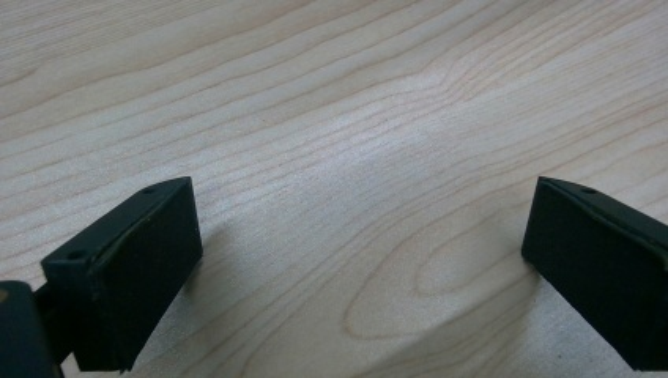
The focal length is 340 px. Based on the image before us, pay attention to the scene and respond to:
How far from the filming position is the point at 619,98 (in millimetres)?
117

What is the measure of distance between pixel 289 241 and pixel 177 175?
4.0cm

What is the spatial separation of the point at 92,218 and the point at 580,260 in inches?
4.83

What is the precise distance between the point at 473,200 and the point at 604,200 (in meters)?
0.04

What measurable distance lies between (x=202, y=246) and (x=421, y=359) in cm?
6.3

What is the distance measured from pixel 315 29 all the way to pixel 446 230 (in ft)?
0.29

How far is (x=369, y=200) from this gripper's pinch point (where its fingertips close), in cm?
1.2

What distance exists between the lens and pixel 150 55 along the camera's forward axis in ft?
0.40

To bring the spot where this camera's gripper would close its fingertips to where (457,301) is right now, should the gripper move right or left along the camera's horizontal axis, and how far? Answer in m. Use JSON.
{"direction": "right", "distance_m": 0.022}

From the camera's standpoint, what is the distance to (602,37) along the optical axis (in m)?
0.13

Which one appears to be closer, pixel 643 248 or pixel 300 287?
pixel 643 248

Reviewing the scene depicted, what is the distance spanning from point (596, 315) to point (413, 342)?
0.128 feet

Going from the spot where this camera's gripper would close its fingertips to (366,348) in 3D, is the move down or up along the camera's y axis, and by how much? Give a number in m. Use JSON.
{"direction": "down", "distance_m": 0.033}

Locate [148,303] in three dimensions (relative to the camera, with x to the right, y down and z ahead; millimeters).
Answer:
(-35, 22, 65)

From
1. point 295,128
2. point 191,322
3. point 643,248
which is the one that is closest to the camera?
point 643,248

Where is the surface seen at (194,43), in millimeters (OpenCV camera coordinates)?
(-50, -53, 124)

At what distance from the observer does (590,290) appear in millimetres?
68

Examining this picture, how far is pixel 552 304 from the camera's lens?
8.9cm

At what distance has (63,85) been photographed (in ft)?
0.38

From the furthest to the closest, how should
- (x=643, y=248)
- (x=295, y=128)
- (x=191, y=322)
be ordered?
(x=295, y=128) > (x=191, y=322) > (x=643, y=248)

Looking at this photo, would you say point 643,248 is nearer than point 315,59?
Yes

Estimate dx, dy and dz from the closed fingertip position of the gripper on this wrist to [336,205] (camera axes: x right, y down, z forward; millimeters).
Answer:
(-10, -2, -13)

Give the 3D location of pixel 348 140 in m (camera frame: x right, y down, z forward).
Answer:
(0.005, -0.015, 0.109)

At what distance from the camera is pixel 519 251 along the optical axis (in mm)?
95

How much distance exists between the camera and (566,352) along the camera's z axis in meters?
0.08

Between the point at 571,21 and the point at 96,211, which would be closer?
the point at 96,211

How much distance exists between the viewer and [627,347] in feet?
0.20
